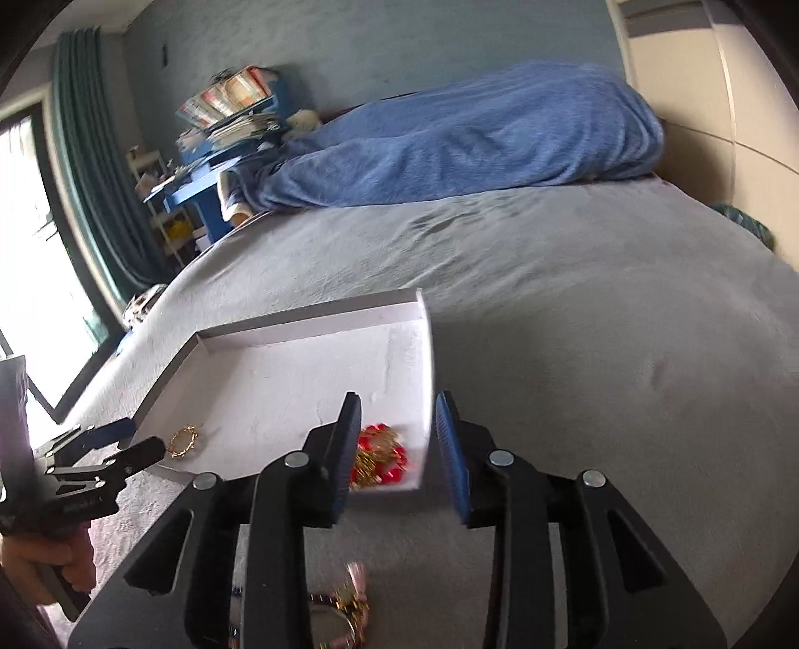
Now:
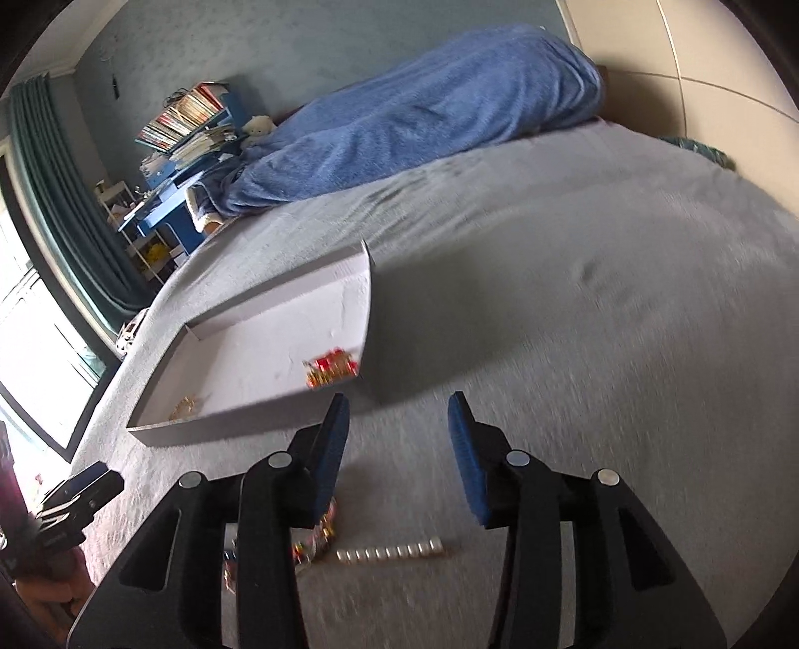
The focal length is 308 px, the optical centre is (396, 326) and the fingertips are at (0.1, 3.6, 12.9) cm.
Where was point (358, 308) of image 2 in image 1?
[406, 371]
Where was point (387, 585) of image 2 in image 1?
out of view
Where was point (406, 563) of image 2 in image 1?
out of view
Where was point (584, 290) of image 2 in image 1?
[654, 393]
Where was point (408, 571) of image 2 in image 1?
out of view
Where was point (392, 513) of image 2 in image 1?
[430, 626]
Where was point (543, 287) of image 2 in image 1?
[614, 382]
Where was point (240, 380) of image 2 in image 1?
[255, 424]
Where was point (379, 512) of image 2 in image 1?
[416, 624]
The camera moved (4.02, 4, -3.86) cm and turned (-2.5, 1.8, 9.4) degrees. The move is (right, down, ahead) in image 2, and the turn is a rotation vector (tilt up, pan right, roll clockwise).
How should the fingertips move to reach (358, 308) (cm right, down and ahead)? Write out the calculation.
Same point in image 1: (406, 371)
Lens distortion: small
With the camera's turn undone = (406, 371) rotated by (2.5, -1.8, -9.4) degrees = (402, 356)
Parallax in y = 356 − 308 = 48 px
Pixels from centre = 356 − 326 = 30 px
Depth = (focal length × move down − pixels from centre × move ahead) ÷ parallax = (308 × 4 − 30 × (-3.86)) ÷ 48 = (1232 − (-115.8)) ÷ 48 = 1347.8 ÷ 48 = 28.1 cm
Right of the camera = (x − centre x) × depth ÷ focal length = (358 − 396) × 28.1 ÷ 308 = -3.5 cm
Down from the camera = (y − centre y) × depth ÷ focal length = (308 − 326) × 28.1 ÷ 308 = -1.6 cm
Offset = (right, down, depth) − fingertips = (-3.5, -1.6, 28.1) − (0.1, 3.6, 12.9) = (-3.6, -5.2, 15.2) cm
Would the fingertips close on that exact spot? no
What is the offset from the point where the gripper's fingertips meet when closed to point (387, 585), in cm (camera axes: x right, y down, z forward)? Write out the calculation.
Same point in image 1: out of view, so can't triangulate
Depth by eye ≈ 11.0 cm
Right of the camera ≈ -0.4 cm
Down from the camera ≈ 12.6 cm
Offset = (right, down, depth) − fingertips = (-0.4, 12.6, 11.0) − (0.1, 3.6, 12.9) = (-0.5, 9.0, -1.9) cm
Would the fingertips close on that exact spot? no
